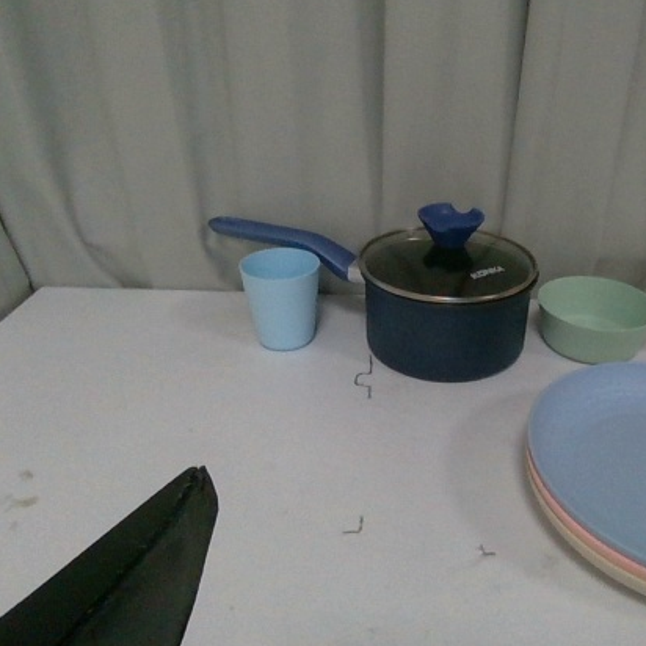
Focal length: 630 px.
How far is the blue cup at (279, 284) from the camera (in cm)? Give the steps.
Real size ≈ 10.4 cm
Opposite edges: (279, 248), (279, 350)
Apparent size = 350 - 248 = 102 px
Distance from the camera = focal length · real size / apparent size = 630 · 10.4 / 102 = 64.2 cm
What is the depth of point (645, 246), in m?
0.68
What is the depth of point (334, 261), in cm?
62.8
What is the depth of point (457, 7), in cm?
54.0
